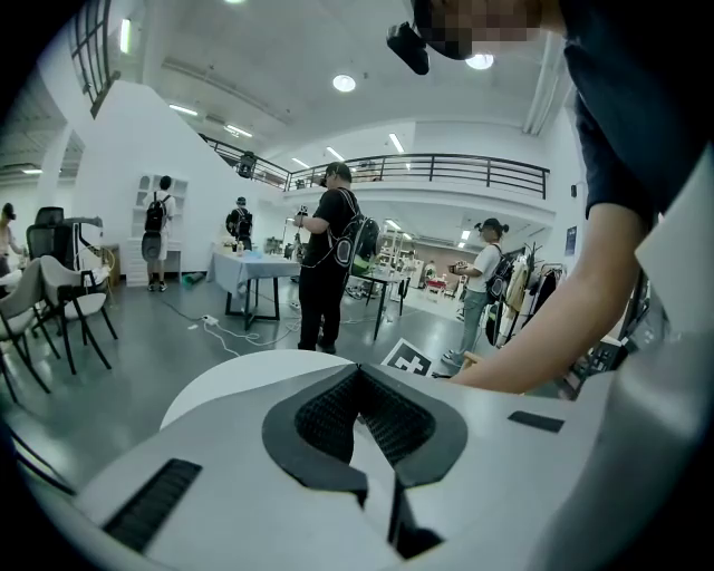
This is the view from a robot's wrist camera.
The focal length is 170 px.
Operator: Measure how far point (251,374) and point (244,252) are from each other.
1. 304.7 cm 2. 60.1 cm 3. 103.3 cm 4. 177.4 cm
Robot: 4.
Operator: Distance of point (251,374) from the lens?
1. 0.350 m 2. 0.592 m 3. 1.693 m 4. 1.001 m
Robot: 1.
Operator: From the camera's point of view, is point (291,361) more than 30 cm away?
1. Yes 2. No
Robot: 1.
